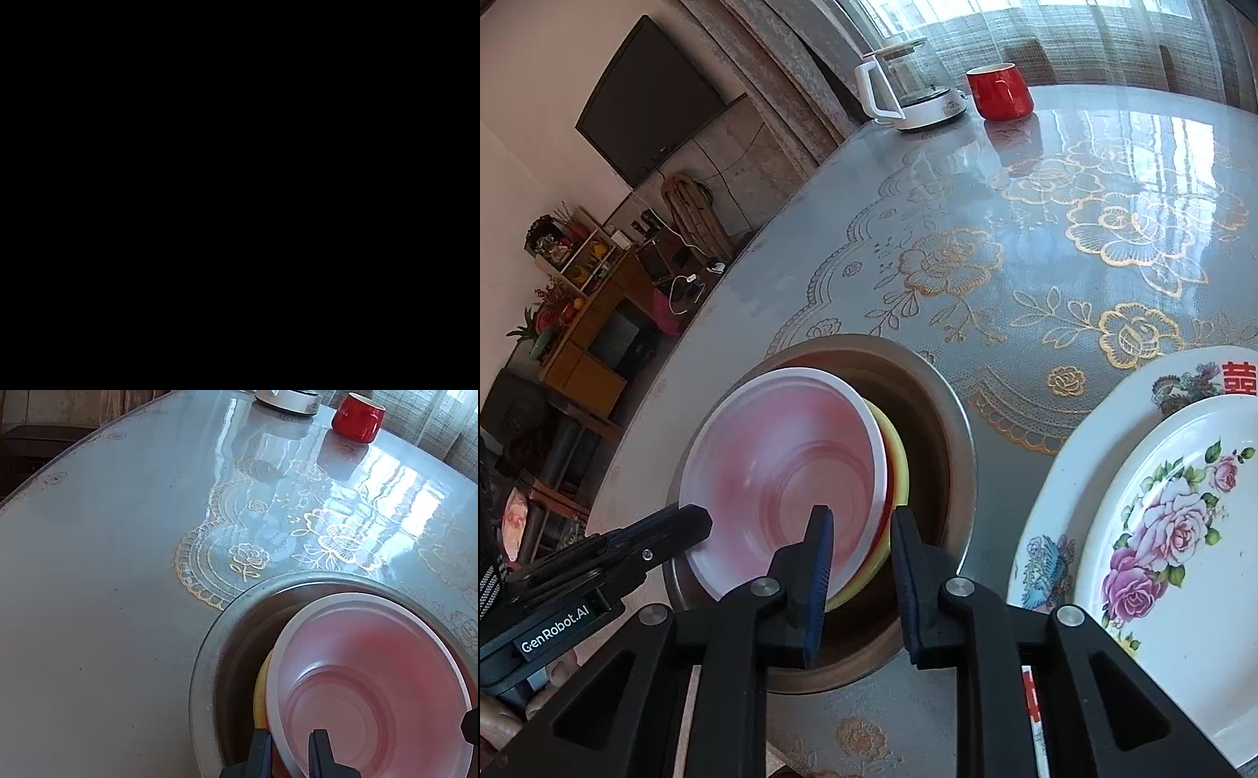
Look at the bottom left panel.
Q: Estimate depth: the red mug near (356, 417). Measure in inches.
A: about 21.0 in
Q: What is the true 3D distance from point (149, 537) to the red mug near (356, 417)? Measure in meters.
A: about 0.480 m
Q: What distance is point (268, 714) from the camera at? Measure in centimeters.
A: about 11.2 cm
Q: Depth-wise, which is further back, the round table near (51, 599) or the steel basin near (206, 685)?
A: the round table
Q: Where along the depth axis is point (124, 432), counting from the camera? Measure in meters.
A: about 0.399 m
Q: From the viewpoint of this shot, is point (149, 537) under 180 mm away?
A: no
